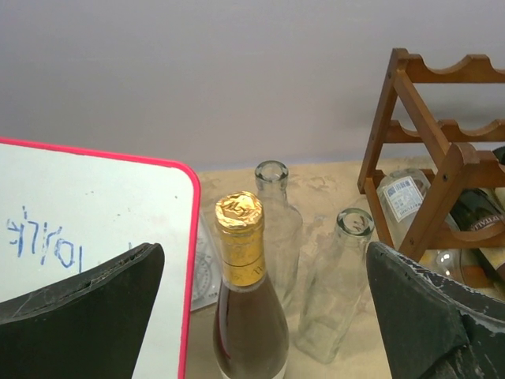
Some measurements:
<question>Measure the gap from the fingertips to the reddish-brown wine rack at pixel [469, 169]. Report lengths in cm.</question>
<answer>24.9 centimeters</answer>
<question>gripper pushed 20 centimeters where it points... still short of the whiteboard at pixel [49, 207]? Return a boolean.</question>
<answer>false</answer>
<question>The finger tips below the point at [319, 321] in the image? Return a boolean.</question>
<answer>false</answer>
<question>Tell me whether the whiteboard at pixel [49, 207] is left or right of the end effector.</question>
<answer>left</answer>
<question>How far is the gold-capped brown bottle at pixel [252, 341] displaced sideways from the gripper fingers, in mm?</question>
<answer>left 16 millimeters</answer>
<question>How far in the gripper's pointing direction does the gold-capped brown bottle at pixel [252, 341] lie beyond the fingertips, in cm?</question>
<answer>1.4 centimeters</answer>
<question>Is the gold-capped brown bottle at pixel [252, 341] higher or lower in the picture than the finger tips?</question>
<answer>lower</answer>
